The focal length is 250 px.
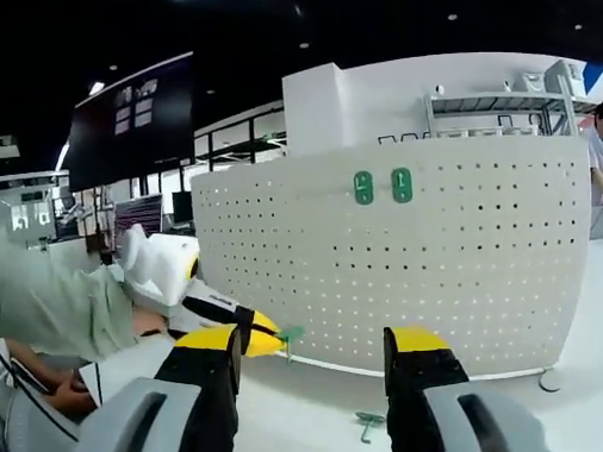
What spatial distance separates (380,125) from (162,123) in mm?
2500

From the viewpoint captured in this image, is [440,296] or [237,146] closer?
[440,296]

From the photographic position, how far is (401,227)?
31.2 centimetres

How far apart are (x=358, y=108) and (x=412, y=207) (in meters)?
2.77

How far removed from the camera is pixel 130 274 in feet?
0.60

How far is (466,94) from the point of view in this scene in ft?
5.46

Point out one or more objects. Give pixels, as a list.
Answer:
- sleeve (19, 287)

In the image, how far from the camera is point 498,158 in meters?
0.23

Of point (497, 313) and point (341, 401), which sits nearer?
point (497, 313)

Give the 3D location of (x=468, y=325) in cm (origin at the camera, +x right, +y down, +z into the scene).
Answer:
(23.7, 14.7, 28.3)

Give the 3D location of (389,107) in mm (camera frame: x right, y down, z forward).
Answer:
(981, -1318, 2484)

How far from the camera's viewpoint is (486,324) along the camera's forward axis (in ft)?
0.88

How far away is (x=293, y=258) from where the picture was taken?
403 millimetres

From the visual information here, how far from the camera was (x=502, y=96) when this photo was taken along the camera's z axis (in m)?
1.50

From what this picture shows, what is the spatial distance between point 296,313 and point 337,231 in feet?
0.56

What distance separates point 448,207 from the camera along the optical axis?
27.8cm

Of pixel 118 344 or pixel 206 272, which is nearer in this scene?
pixel 118 344

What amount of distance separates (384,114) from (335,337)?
2.71m
